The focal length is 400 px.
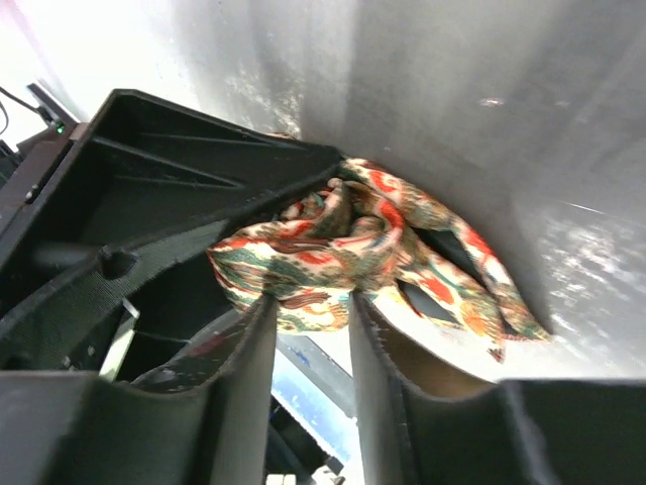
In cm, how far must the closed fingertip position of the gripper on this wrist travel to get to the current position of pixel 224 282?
3.3

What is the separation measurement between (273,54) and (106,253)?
0.279 feet

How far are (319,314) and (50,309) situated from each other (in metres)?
0.083

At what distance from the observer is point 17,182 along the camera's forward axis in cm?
11.8

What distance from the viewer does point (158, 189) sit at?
5.16 inches

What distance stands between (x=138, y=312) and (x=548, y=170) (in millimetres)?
155

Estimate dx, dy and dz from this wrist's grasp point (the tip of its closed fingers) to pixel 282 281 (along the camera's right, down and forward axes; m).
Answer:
(-0.010, -0.009, -0.019)

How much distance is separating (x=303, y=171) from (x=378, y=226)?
3.2 centimetres

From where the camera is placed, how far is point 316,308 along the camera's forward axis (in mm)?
143

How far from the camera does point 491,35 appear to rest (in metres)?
0.082

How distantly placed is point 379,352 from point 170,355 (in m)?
0.102

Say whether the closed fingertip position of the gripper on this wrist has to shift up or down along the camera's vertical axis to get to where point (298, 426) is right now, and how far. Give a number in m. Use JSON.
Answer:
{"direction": "down", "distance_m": 0.446}

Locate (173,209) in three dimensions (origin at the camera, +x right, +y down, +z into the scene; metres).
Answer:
(-0.048, -0.012, 0.126)

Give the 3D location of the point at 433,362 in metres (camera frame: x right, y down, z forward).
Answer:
(0.024, 0.025, 0.085)

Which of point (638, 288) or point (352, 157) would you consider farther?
point (352, 157)

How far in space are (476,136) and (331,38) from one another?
0.050 metres

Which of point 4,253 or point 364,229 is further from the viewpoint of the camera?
point 364,229

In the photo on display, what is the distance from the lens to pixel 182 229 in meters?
0.117

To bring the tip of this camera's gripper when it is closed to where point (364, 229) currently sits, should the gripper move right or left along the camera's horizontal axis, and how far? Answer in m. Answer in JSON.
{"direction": "right", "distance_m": 0.018}

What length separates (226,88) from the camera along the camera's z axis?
173 mm

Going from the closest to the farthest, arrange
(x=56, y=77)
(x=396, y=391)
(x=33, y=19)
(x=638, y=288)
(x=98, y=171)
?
(x=396, y=391)
(x=638, y=288)
(x=98, y=171)
(x=33, y=19)
(x=56, y=77)

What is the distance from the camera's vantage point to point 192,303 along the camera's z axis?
16.8 cm

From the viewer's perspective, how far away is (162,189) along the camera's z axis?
131mm

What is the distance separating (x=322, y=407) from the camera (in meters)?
0.513

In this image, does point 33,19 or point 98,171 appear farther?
point 33,19

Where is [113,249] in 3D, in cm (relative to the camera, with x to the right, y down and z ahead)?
(-5.7, 0.1, 10.7)

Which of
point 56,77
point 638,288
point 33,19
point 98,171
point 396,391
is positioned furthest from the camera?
point 56,77
